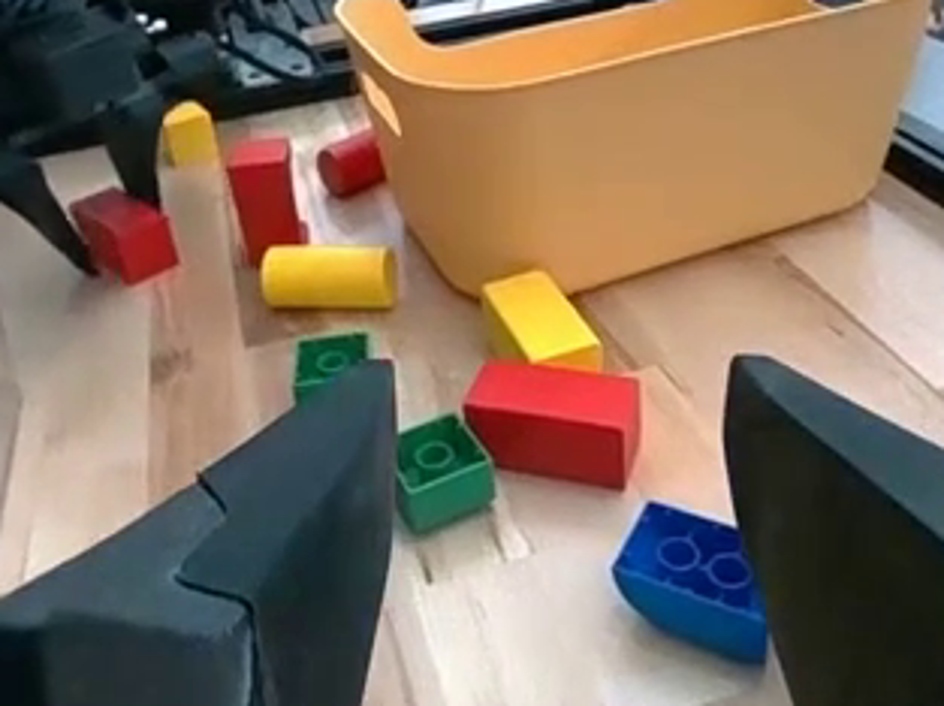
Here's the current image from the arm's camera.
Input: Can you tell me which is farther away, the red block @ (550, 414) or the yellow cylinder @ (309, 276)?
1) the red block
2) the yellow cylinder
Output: 2
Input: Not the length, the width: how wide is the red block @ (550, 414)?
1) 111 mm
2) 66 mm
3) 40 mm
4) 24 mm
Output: 3
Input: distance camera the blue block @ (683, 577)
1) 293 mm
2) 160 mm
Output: 1
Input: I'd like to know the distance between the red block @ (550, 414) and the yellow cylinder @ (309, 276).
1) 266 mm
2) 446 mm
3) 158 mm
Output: 3
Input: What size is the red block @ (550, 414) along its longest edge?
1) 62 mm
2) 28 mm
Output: 1
